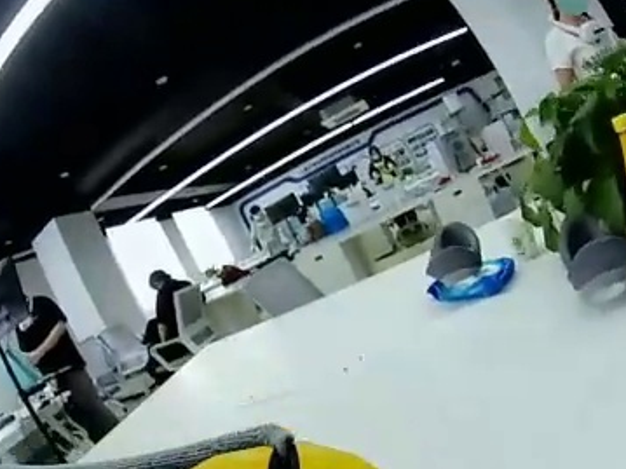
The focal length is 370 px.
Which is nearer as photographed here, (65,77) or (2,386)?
(65,77)

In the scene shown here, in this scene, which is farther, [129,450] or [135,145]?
[135,145]

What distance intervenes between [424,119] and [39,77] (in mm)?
5243

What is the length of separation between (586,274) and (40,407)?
2635mm

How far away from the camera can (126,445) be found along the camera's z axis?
2.107 feet

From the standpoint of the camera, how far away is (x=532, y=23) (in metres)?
2.311

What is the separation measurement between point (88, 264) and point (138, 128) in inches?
75.17

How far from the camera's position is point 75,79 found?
7.423ft

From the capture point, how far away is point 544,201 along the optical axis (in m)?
0.534

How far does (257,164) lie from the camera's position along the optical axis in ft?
18.270

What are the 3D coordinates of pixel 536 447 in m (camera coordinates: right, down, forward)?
(0.201, 0.173, 0.237)

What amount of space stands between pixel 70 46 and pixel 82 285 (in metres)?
3.011

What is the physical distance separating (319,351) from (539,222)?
50.9cm

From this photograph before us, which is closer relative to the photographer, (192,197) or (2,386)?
(2,386)

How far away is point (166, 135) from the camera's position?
12.968 feet

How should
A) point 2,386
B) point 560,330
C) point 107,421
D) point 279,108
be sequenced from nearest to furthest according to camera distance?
1. point 560,330
2. point 107,421
3. point 2,386
4. point 279,108

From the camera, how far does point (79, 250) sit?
4024 millimetres

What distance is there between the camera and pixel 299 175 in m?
5.618

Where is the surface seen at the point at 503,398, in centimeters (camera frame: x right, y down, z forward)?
(20.8, 16.6, 32.8)

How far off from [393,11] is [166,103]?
2.748 m

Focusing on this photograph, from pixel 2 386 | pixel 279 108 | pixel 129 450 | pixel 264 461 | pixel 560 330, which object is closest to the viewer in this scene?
pixel 264 461

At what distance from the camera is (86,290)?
3.876 meters

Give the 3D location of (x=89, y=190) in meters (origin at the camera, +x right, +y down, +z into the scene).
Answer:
(-2.762, -0.623, 4.002)
